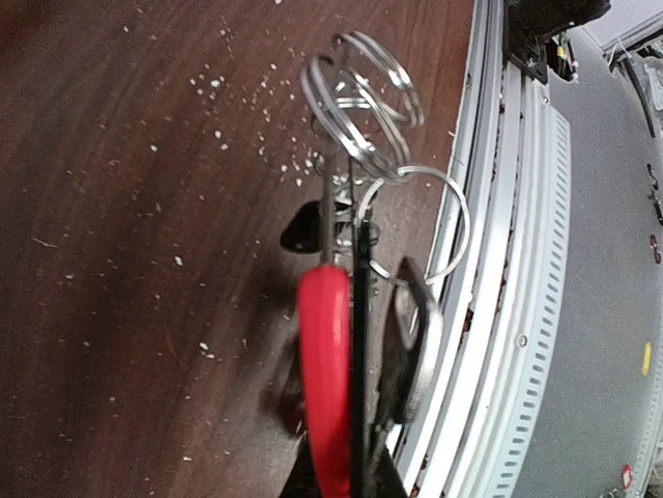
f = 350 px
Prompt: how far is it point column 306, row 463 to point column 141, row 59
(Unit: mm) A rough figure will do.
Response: About 253 millimeters apart.

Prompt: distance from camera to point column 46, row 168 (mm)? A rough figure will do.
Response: 157 millimeters, roughly.

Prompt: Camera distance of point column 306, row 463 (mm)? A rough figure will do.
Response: I'd estimate 70 millimeters.

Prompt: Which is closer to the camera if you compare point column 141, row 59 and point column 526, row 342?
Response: Point column 141, row 59 is closer.

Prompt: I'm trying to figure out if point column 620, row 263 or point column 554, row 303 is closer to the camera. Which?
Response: Pretty sure it's point column 554, row 303.

